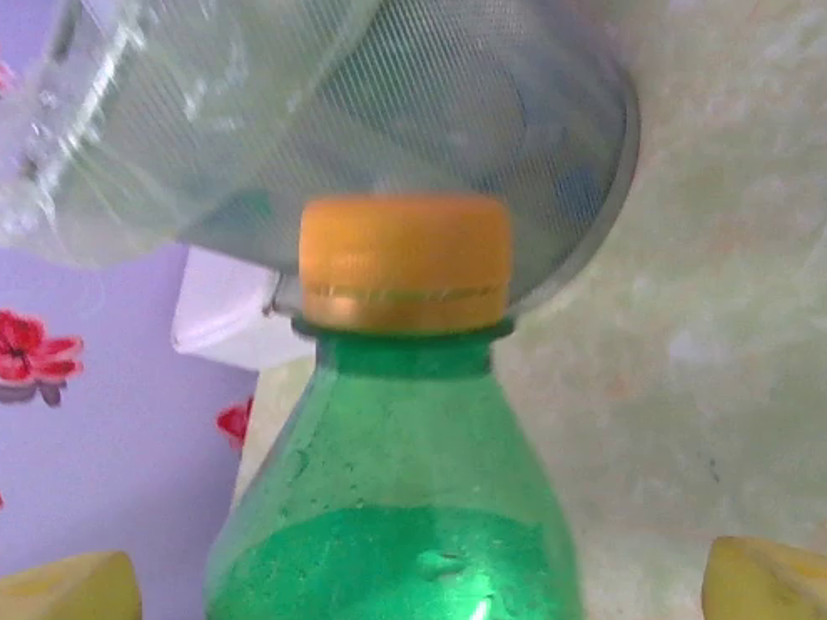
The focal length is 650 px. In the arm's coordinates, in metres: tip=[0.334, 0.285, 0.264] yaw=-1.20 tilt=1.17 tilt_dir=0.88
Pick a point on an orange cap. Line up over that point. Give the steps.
Orange cap: pixel (390, 263)
Spot straight below the gripper: (419, 576)
Error right in the image: about 0.019 m (as if seen from straight overhead; perspective puts the point's pixel left of the landing spot)
Error up in the image: about 0.035 m
Image right, in the arm's axes = (cos(yaw), sin(yaw)) = (cos(-1.20), sin(-1.20)) = (0.362, -0.932)
Image up, in the arm's axes = (-sin(yaw), cos(yaw)) = (0.932, 0.362)
Move = error right * image right + error up * image up = 0.019 * (0.362, -0.932) + 0.035 * (0.932, 0.362) = (0.039, -0.005) m
Target = tip + move = (0.334, 0.285) + (0.039, -0.005) = (0.373, 0.280) m
Length of the move = sqrt(0.039^2 + (-0.005)^2) = 0.039 m
Already lined up (within 0.02 m)? 0.039 >= 0.02, so no
